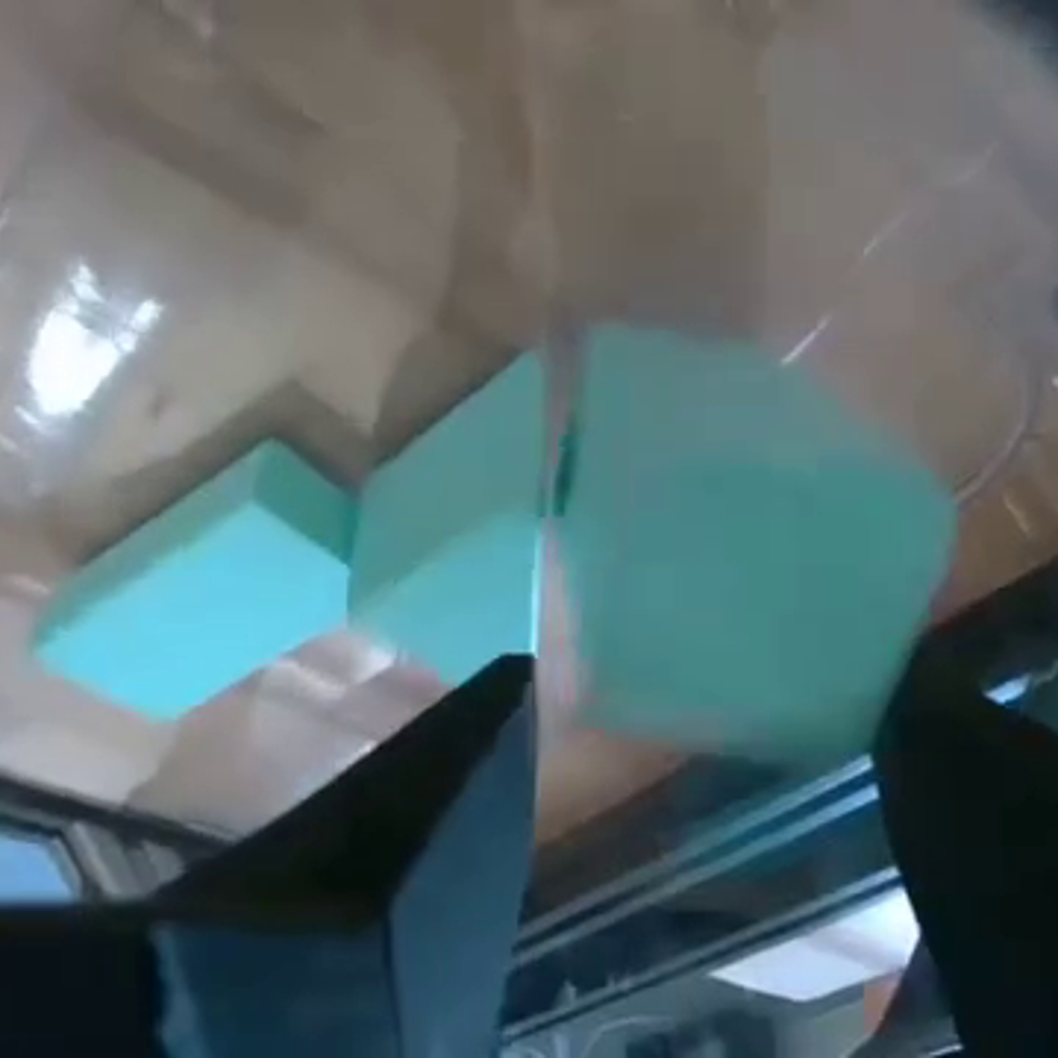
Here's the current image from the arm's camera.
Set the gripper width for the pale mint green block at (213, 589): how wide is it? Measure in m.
0.033m
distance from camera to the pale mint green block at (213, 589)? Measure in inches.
6.4in
